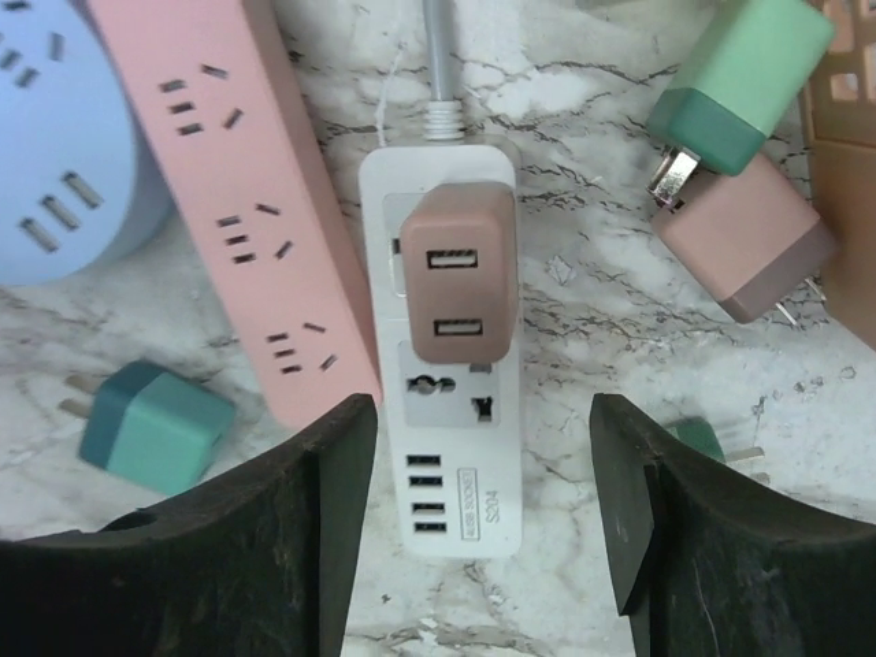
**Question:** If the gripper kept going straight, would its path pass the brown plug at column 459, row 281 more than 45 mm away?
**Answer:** no

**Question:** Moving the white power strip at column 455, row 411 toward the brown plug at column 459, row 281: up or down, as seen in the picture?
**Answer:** up

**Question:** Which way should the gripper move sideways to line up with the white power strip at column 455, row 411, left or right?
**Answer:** left

